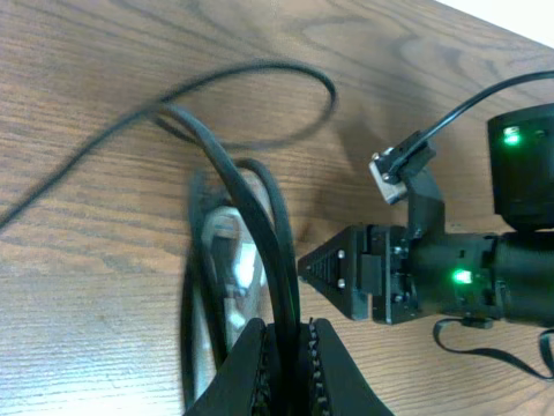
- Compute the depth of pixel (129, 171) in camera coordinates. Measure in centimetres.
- 30.5 cm
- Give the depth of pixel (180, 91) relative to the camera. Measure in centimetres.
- 33.2 cm
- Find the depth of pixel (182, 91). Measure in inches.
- 13.1 in
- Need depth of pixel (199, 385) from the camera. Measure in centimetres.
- 30.2 cm
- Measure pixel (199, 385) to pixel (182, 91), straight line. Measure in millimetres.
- 247 mm
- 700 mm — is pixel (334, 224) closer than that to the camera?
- yep
